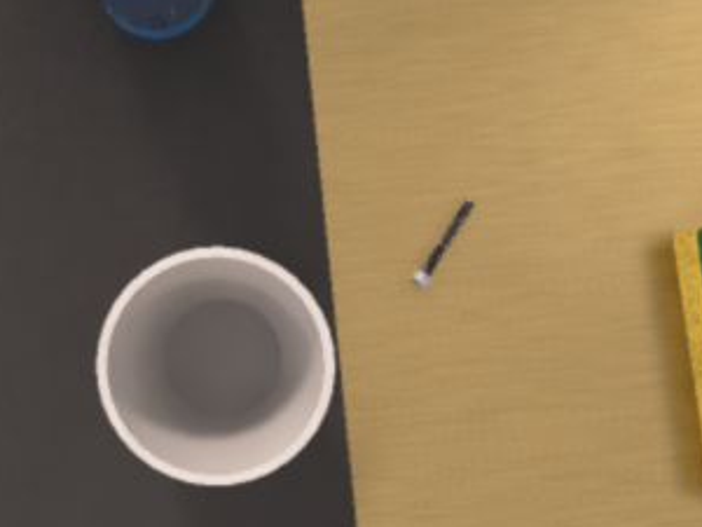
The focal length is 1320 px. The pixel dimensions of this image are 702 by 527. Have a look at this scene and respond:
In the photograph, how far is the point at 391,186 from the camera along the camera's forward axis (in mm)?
537

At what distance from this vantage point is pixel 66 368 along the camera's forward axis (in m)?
0.526

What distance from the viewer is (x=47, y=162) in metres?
0.530

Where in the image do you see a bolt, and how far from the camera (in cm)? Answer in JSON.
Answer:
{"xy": [443, 244], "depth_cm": 53.0}

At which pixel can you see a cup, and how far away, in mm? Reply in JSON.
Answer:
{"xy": [216, 366], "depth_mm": 527}

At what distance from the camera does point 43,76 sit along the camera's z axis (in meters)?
0.531
